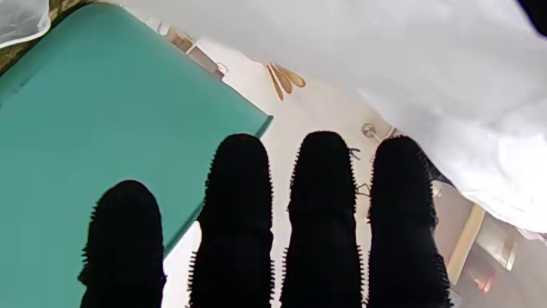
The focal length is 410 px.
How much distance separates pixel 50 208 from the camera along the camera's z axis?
26.1 cm

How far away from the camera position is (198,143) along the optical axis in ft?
0.938

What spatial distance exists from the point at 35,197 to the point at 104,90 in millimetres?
78

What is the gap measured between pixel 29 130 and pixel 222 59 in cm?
54.8

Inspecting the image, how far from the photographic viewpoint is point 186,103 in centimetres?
29.3

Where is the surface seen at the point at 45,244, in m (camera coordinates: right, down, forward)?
(-0.135, 0.055, 0.257)

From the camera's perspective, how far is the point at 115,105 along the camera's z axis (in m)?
0.283

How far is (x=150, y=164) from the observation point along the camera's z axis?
277 millimetres

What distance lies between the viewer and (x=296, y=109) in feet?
2.585

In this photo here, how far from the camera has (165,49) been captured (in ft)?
1.004

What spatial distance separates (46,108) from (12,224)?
73mm

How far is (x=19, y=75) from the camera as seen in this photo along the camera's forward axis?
277 mm

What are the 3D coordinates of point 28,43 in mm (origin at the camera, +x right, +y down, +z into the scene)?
(-152, -68, 286)

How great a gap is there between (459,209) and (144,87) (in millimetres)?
726

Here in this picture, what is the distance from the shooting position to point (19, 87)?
27.4 cm

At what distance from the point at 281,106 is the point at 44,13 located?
56.8 centimetres

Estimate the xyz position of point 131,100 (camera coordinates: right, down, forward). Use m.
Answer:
(-0.091, -0.033, 0.286)
